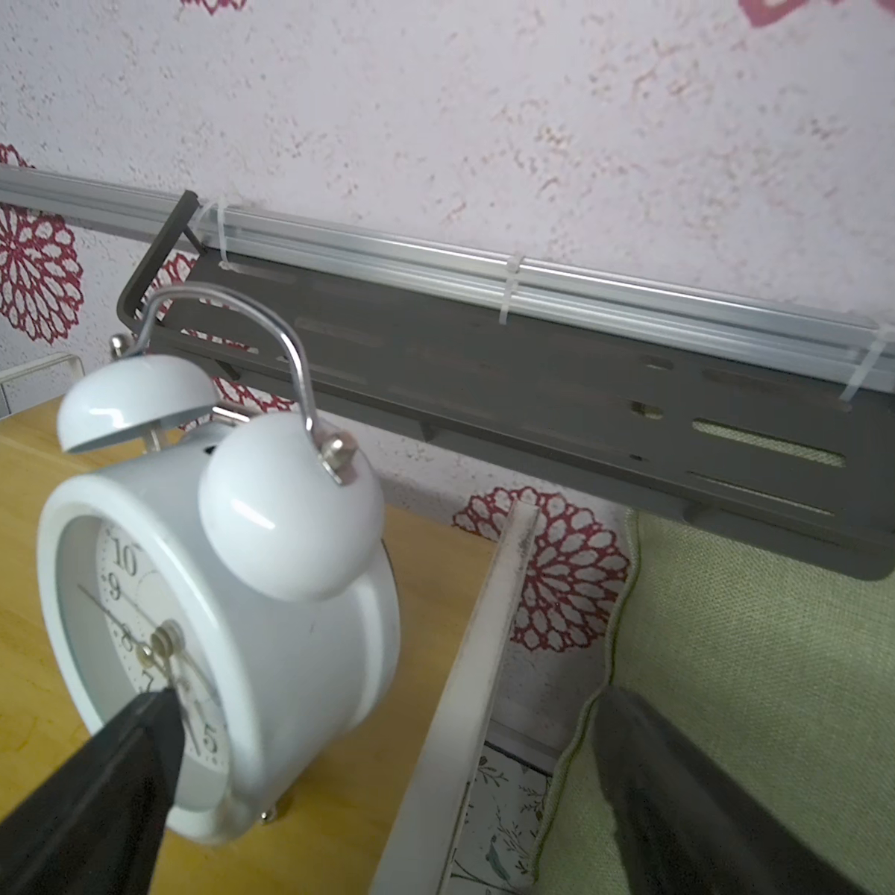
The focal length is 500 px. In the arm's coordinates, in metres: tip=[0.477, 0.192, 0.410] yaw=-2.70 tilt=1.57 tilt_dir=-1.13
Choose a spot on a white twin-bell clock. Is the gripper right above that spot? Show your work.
White twin-bell clock: pixel (220, 619)
Where the gripper would land: (380, 834)
Gap right in the image: about -0.030 m
Gap up in the image: about 0.001 m
Image right, in the arm's axes = (cos(yaw), sin(yaw)) = (cos(-2.70), sin(-2.70)) = (-0.904, -0.427)
Image up, in the arm's axes = (-sin(yaw), cos(yaw)) = (0.427, -0.904)
Move = gap right * image right + gap up * image up = -0.030 * (-0.904, -0.427) + 0.001 * (0.427, -0.904) = (0.028, 0.012) m
Goal = tip + move = (0.477, 0.192) + (0.028, 0.012) = (0.505, 0.204) m
Distance to move = sqrt(0.028^2 + 0.012^2) = 0.030 m
Lined up (within 0.02 m)? 0.030 >= 0.02, so no
